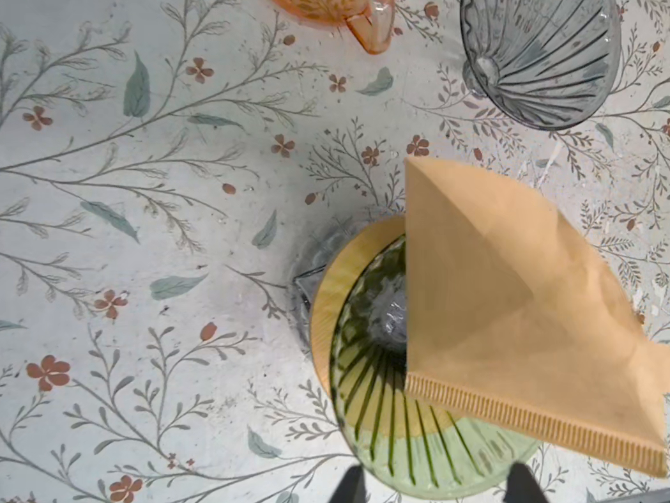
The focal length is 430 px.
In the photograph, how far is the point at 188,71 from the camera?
291 millimetres

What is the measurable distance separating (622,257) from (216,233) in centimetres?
32.3

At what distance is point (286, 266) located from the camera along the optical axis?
30.2 cm

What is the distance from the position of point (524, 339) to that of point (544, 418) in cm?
2.5

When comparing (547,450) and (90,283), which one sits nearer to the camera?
(90,283)

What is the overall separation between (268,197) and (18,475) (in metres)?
0.199

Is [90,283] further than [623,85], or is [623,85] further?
[623,85]

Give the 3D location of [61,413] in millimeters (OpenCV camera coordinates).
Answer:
(-150, 87, 292)

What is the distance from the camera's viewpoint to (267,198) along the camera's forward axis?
0.979 feet

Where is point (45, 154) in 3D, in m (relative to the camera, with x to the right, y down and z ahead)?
(-0.155, -0.051, 0.285)

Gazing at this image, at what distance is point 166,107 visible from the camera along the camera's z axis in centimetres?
29.0

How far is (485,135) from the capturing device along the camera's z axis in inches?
12.34

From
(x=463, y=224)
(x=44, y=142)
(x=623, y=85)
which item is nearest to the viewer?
(x=463, y=224)

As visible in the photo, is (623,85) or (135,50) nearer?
(135,50)

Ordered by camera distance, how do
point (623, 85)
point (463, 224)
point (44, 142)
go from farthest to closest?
point (623, 85), point (44, 142), point (463, 224)

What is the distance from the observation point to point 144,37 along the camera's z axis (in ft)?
0.943

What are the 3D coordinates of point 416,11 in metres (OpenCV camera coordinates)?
(0.060, -0.162, 0.304)

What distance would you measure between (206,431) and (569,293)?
9.96 inches

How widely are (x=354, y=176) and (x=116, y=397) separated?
0.626ft

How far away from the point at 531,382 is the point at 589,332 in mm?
23

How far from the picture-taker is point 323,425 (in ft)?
1.013

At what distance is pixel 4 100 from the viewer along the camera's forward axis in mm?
282

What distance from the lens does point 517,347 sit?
0.118 metres
